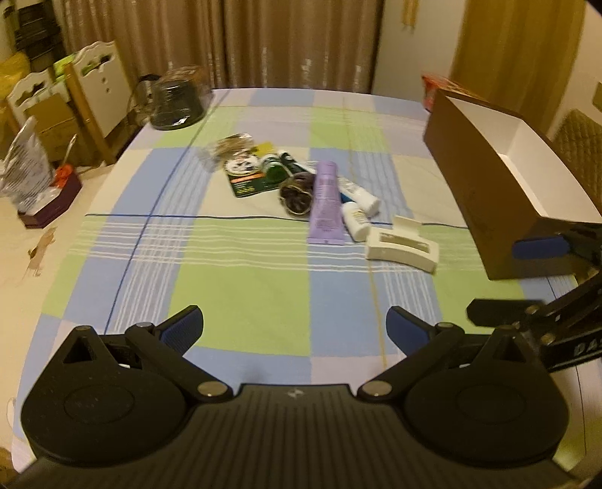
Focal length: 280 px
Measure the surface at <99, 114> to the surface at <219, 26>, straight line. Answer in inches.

29.2 inches

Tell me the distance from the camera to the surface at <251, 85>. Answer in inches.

54.6 inches

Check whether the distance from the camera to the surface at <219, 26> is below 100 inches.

yes

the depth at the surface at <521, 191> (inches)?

9.0 inches

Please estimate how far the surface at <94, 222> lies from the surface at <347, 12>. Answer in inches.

55.5 inches

